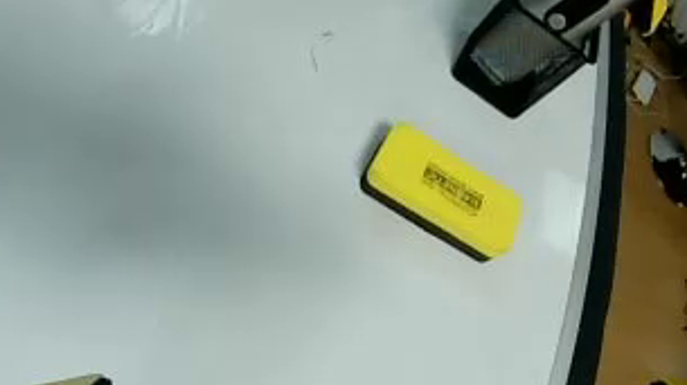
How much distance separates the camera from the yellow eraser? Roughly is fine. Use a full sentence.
Seen from the camera, the yellow eraser lies at a depth of 309 mm.
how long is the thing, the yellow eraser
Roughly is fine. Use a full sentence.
The true length of the yellow eraser, not its pixel size, is 113 mm.
